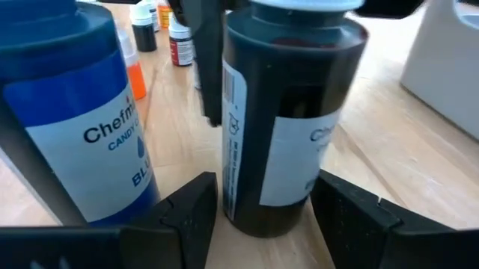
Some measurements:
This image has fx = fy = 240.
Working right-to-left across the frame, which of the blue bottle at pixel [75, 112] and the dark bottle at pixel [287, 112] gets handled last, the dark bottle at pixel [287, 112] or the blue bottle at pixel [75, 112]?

the blue bottle

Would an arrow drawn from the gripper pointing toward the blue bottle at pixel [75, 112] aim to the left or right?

left

